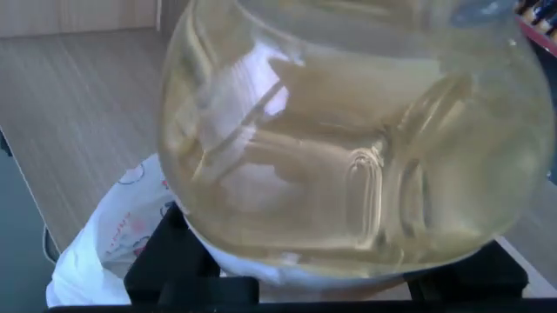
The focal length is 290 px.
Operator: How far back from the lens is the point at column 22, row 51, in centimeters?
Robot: 48.4 cm
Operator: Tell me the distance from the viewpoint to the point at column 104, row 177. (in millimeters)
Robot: 421 mm
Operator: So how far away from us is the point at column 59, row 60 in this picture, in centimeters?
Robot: 50.4 cm
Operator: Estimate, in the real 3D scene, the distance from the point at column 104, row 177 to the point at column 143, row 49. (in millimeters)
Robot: 312 mm
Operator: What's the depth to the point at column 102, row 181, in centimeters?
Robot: 41.8 cm
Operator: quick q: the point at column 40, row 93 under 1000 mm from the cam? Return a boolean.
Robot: true
